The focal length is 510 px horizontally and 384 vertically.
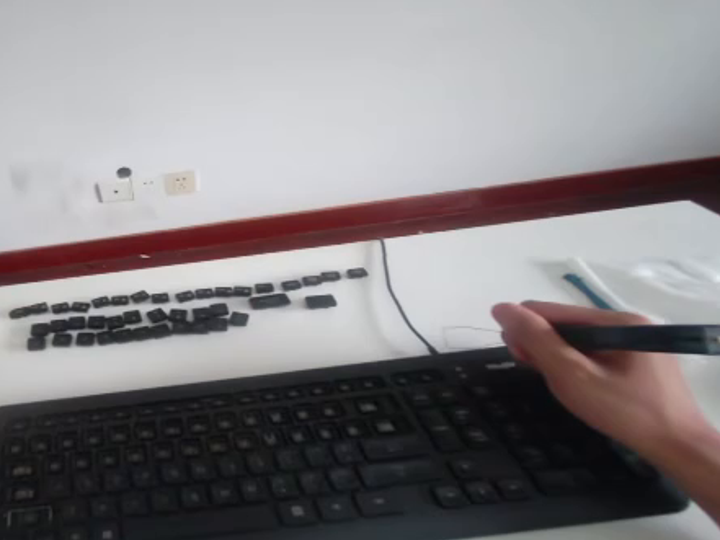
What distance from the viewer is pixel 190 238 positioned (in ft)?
4.49

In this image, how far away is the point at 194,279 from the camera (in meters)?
0.48

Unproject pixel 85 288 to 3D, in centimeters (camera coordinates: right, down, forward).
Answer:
(-25.6, 2.5, 44.5)

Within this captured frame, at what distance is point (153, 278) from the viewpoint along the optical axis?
0.47m

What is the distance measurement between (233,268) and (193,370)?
159 mm

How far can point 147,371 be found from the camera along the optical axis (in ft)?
1.25

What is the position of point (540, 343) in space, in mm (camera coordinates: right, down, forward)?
(98, 58, 371)

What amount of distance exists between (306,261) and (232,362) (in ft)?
0.57

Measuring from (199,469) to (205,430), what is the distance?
0.121 feet

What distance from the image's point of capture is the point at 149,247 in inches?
51.13

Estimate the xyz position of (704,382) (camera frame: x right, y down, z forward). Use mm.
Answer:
(227, 107, 498)

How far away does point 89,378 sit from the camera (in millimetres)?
361

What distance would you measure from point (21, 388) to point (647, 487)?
41.7 centimetres

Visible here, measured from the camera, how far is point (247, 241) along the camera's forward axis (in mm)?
1457

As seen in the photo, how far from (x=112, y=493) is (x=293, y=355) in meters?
0.19

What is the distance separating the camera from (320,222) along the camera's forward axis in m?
1.48

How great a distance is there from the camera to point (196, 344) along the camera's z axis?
16.43 inches
